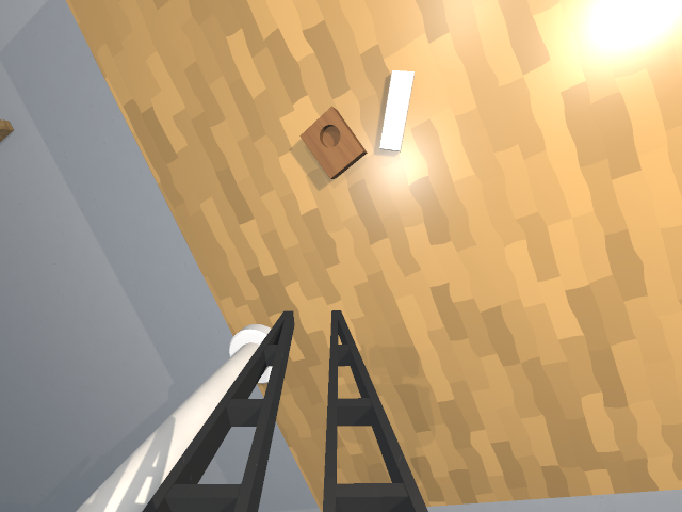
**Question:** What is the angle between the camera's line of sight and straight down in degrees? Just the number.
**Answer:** 21

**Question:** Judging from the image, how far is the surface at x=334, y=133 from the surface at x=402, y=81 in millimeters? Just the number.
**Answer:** 91

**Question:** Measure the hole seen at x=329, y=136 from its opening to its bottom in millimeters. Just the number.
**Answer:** 11

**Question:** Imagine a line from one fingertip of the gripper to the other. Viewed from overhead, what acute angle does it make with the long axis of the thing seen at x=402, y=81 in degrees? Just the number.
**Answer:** 81

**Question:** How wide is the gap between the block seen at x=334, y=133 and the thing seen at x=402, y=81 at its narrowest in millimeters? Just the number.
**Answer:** 16

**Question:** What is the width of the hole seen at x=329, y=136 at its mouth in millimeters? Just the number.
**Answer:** 25

